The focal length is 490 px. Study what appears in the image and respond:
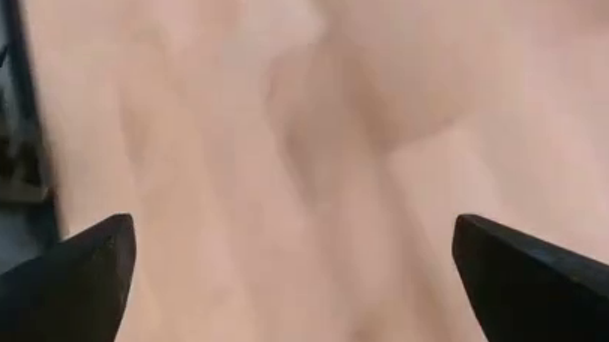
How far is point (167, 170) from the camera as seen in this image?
28.6 cm

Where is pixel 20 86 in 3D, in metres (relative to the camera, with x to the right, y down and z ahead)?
(-0.197, -0.059, 0.320)

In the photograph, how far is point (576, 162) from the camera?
0.24 metres

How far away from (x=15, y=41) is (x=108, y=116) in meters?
0.10

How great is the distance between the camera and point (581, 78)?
0.25 meters

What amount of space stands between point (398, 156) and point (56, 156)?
21.4cm

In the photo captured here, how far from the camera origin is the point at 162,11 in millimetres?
307

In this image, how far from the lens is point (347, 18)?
28.0 centimetres

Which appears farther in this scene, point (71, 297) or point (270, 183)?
point (270, 183)

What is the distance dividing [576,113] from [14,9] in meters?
0.37

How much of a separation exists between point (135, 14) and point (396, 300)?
237mm

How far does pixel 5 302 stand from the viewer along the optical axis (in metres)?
0.06

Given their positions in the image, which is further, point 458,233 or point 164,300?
point 164,300

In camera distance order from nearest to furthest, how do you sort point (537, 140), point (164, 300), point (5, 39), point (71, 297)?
point (71, 297) → point (537, 140) → point (164, 300) → point (5, 39)

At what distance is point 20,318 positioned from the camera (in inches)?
2.42

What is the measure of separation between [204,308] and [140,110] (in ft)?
0.41

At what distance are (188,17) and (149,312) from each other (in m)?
0.18

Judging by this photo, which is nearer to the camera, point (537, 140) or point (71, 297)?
point (71, 297)

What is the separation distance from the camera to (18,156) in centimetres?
27.7

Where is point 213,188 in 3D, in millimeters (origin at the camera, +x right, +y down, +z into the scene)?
(-52, 10, 278)

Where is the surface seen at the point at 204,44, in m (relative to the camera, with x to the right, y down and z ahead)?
(-0.062, -0.078, 0.296)

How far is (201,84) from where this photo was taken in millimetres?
292

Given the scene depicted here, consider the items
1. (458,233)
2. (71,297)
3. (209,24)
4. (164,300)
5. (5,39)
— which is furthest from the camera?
(5,39)
